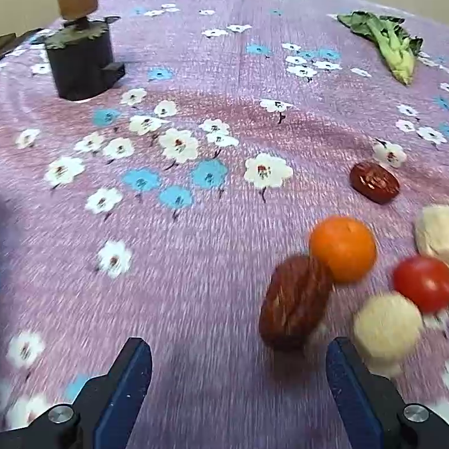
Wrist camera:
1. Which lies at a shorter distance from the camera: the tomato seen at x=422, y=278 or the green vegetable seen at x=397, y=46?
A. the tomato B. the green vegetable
A. the tomato
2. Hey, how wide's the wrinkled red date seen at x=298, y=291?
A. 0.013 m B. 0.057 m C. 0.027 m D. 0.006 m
C. 0.027 m
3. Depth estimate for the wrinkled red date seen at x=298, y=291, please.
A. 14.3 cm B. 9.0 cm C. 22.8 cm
A. 14.3 cm
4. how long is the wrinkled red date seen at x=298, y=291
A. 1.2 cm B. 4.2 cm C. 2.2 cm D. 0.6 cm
B. 4.2 cm
